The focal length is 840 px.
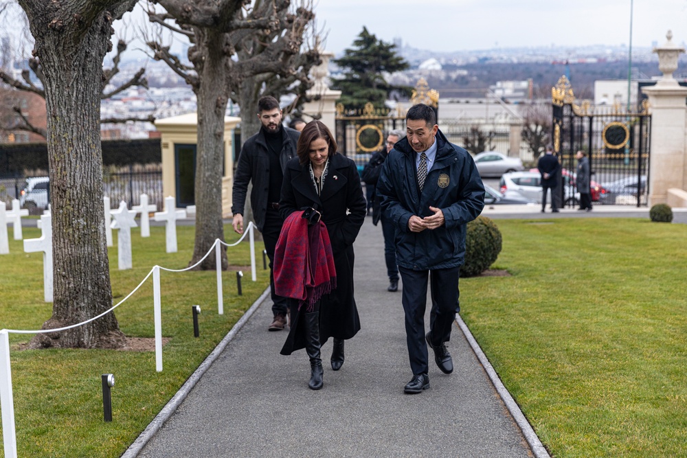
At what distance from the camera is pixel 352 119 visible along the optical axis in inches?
921

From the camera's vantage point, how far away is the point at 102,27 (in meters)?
7.64

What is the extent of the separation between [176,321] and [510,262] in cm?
597

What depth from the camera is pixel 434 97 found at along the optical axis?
952 inches

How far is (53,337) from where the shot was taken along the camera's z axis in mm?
7758

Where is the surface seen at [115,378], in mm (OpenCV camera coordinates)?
(-1791, 1178, 6629)

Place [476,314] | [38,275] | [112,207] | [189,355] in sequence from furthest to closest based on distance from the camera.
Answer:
[112,207] → [38,275] → [476,314] → [189,355]

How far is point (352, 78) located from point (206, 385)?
3918cm

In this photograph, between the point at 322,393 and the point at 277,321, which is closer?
the point at 322,393

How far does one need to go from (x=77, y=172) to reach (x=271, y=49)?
7.26 metres

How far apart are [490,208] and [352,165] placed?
18458mm

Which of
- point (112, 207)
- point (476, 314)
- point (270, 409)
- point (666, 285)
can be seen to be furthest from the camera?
point (112, 207)

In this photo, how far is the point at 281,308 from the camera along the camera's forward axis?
8391mm

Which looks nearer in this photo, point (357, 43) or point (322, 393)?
point (322, 393)

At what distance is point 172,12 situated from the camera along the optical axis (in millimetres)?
10164

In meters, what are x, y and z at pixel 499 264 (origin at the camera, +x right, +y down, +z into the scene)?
(2.38, 0.53, 12.86)

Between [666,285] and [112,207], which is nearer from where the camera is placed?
[666,285]

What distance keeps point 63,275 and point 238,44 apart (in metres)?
7.85

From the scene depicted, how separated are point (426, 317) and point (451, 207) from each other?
10.1ft

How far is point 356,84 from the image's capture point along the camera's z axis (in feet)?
145

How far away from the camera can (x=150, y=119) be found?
1955 centimetres

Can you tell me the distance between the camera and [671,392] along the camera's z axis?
603cm

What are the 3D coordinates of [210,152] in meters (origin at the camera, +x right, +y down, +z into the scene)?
(-1.99, -1.14, 12.59)
